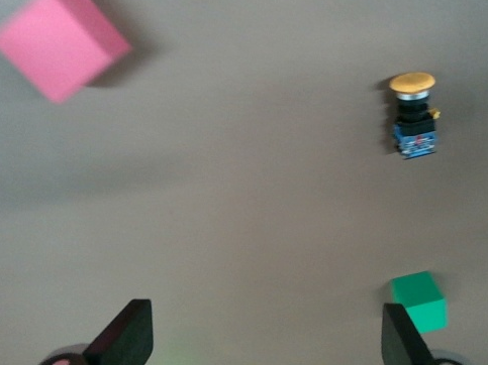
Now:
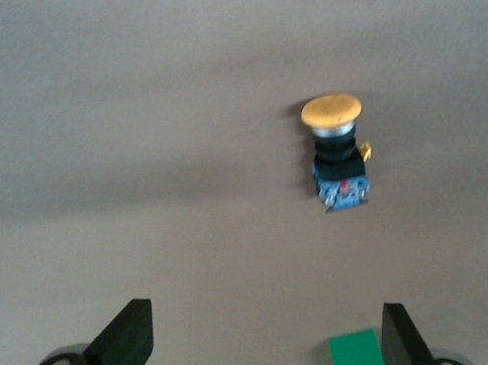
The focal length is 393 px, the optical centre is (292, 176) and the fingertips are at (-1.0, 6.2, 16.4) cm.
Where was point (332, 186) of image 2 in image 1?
[410, 139]
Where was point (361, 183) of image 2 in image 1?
[432, 137]
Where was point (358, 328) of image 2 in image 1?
[420, 268]
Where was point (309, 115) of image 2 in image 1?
[396, 84]
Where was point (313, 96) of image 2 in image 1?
[398, 74]
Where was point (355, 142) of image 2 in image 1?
[427, 107]
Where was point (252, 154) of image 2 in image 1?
[349, 118]
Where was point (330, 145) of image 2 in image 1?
[411, 107]
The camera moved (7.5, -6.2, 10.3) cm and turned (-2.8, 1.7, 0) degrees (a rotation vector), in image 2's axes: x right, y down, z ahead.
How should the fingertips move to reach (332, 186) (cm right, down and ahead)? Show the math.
Same point in image 1: (410, 139)
Lens distortion: small
Without the rotation = (410, 139) rotated by (2.8, -1.7, 0) degrees = (398, 120)
Shift in x = 398 − 332 = 66 px
Pixels from centre = 398 − 292 = 106 px
Depth = (focal length × move right − pixels from centre × move ahead) / shift = (393 × 7.5 − 106 × 10.3) / 66 = (2947.5 − 1091.8) / 66 = 1855.7 / 66 = 28.1 cm
Right of the camera = (x − centre x) × depth / focal length = (332 − 292) × 28.1 / 393 = 2.9 cm
Down from the camera = (y − centre y) × depth / focal length = (186 − 176) × 28.1 / 393 = 0.7 cm
From the fingertips = (right, down, depth) − fingertips = (2.9, 0.7, 28.1) − (-1.0, 6.2, 16.4) = (3.9, -5.5, 11.7) cm
If I closed now, would that point be between the fingertips? no
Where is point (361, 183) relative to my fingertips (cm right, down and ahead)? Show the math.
Same point in image 1: (432, 137)
Lens distortion: small
Without the rotation = (432, 137) rotated by (2.8, -1.7, 0) degrees = (420, 118)
Shift in y = 118 − 183 = -65 px
Pixels from centre = 118 − 176 = -58 px
Depth = (focal length × move down − pixels from centre × move ahead) / shift = (393 × (-6.2) − (-58) × 10.3) / (-65) = (-2436.6 − (-597.4)) / (-65) = -1839.2 / (-65) = 28.3 cm
Right of the camera = (x − centre x) × depth / focal length = (361 − 292) × 28.3 / 393 = 5.0 cm
Down from the camera = (y − centre y) × depth / focal length = (183 − 176) × 28.3 / 393 = 0.5 cm
From the fingertips = (right, down, depth) − fingertips = (5.0, 0.5, 28.3) − (-1.0, 6.2, 16.4) = (6.0, -5.7, 11.9) cm
If I closed now, would that point be between the fingertips? no
